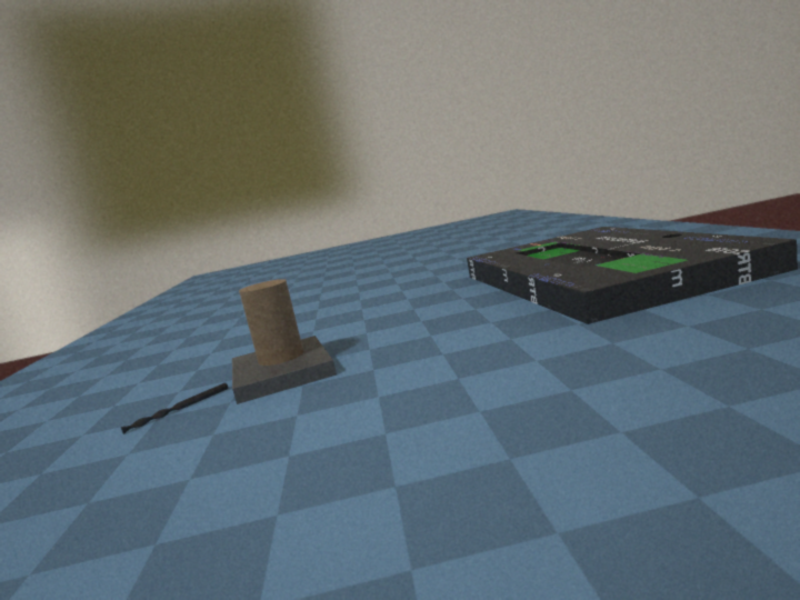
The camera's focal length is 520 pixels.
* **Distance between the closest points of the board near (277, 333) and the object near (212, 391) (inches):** 0.2 inches
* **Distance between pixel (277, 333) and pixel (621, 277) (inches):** 8.8 inches
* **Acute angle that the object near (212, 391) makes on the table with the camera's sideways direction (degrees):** 45°
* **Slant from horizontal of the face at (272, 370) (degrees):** 2°
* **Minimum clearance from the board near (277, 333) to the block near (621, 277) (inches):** 6.2 inches
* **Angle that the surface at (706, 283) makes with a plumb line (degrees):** 0°
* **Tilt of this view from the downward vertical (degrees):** 78°
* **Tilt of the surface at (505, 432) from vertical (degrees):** 90°
